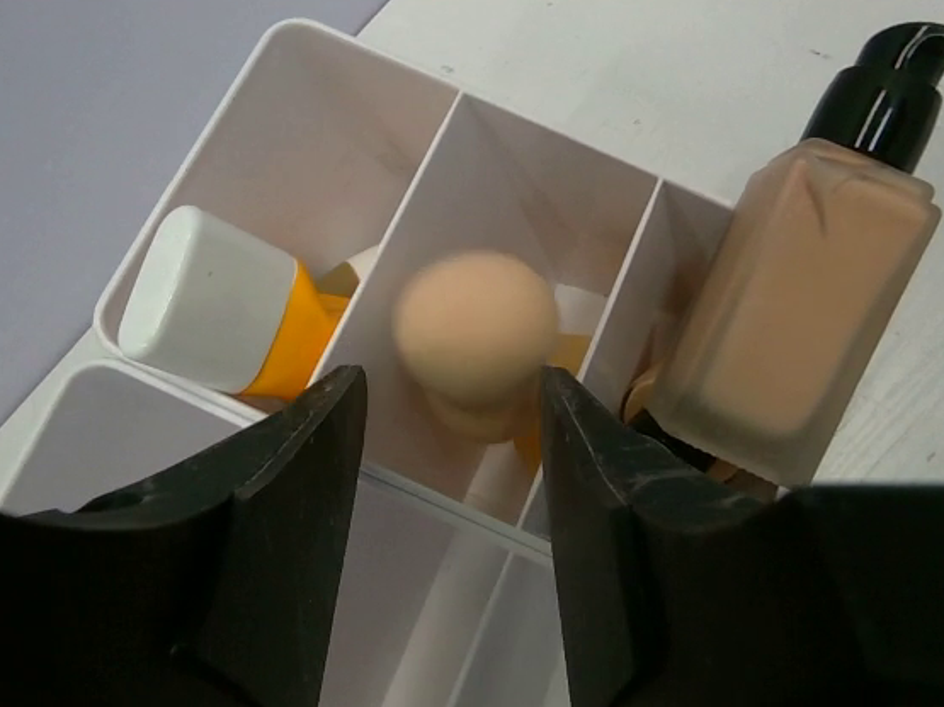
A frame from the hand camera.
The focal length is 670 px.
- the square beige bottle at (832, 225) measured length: 99 mm.
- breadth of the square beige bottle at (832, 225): 37 mm.
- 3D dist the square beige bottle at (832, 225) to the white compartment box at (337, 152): 135 mm.
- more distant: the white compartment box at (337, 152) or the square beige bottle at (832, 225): The white compartment box.
